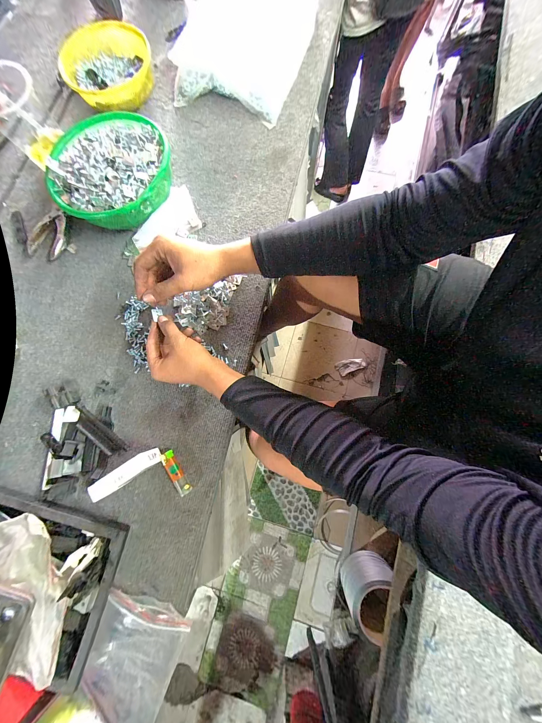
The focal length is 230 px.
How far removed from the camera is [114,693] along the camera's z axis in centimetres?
35.2

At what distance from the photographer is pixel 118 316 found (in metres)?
0.460

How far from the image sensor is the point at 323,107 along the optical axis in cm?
120.7

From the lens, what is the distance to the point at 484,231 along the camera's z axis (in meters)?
0.266

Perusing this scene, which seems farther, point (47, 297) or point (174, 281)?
point (47, 297)

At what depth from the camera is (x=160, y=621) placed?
1.179 feet

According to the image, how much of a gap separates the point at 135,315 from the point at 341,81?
1.554 metres

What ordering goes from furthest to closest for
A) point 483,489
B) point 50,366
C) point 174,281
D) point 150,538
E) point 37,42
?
point 37,42 → point 50,366 → point 150,538 → point 174,281 → point 483,489

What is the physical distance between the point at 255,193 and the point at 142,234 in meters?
0.253

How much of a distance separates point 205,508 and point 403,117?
285.4 cm

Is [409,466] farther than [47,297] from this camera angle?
No

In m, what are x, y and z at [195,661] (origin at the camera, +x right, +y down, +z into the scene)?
(-0.405, 1.607, 1.258)

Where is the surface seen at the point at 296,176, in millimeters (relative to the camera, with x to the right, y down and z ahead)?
(56, -409, 520)

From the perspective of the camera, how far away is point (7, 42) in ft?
1.912

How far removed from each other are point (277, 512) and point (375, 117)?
2.578 meters

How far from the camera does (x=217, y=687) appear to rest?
49.09 inches

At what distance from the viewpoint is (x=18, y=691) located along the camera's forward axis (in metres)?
0.327

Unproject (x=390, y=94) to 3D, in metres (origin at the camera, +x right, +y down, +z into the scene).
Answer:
(0.786, -1.759, 1.547)

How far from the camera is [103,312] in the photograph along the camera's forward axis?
0.469 meters

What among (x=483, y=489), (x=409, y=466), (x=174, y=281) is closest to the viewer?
(x=483, y=489)

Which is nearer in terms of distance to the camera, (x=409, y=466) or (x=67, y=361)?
(x=409, y=466)

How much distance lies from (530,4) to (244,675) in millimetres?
2913

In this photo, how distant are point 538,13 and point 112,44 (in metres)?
1.182
